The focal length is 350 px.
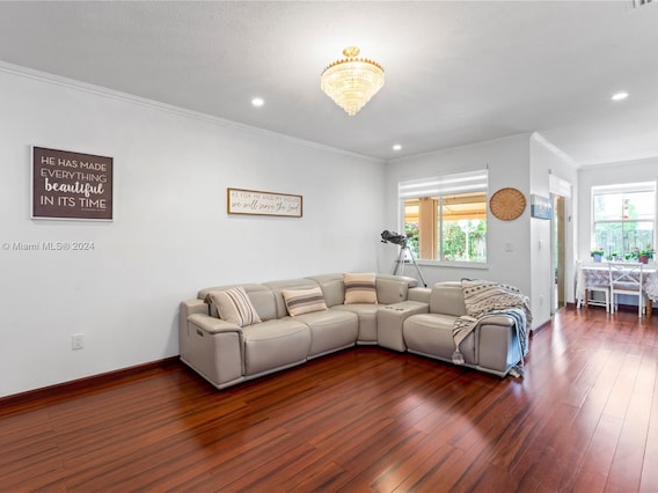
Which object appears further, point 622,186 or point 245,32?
point 622,186

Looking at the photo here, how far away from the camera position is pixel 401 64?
270 cm

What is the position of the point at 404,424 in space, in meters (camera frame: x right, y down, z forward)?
(0.53, 1.26, 2.47)

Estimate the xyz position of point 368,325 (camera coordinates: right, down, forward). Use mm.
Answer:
(475, 960, 4193)

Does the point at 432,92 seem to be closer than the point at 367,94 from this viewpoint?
No

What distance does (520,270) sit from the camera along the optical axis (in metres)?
4.65

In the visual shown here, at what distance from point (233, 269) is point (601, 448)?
11.6 feet

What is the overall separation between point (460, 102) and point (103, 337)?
4.11 m

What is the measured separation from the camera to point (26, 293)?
2717 mm

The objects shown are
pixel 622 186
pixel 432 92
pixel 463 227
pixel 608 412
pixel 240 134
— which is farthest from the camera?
pixel 622 186

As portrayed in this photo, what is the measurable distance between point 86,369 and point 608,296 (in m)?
7.63

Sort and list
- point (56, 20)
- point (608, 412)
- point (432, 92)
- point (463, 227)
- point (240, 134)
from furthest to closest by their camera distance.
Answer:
point (463, 227) > point (240, 134) > point (432, 92) > point (608, 412) > point (56, 20)

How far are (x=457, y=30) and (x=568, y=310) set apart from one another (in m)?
5.76

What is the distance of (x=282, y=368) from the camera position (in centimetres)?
339

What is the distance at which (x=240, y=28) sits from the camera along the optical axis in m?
2.21

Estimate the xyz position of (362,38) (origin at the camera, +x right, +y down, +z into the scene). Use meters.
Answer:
(0.22, -1.40, 2.34)

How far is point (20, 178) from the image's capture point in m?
2.70

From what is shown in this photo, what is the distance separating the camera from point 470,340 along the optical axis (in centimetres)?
345

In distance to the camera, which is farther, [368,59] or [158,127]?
[158,127]

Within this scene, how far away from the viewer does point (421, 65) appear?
2725mm

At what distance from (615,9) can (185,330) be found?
13.4ft

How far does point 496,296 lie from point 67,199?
166 inches

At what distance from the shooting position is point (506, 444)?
224 centimetres
